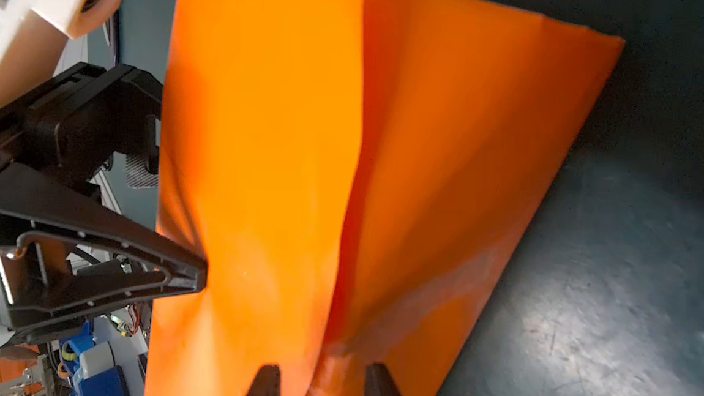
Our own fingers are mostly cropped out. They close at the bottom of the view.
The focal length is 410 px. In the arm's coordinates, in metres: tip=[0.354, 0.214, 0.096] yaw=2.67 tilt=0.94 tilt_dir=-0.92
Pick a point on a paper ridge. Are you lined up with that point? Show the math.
Paper ridge: pixel (317, 116)
Spot straight below the gripper: (345, 374)
Gap right in the image ≈ -0.003 m
Gap up in the image ≈ 0.059 m
Image right, in the arm's axes = (cos(yaw), sin(yaw)) = (cos(2.67), sin(2.67)) = (-0.891, 0.454)
Image up, in the arm's axes = (-sin(yaw), cos(yaw)) = (-0.454, -0.891)
Move = gap right × image right + gap up × image up = -0.003 × (-0.891, 0.454) + 0.059 × (-0.454, -0.891) = (-0.024, -0.054) m
Goal = tip + move = (0.354, 0.214) + (-0.024, -0.054) = (0.330, 0.160) m
Length of the move = √((-0.024)² + (-0.054)²) = 0.059 m
Lined up (within 0.02 m)? 0.059 ≥ 0.02, so no
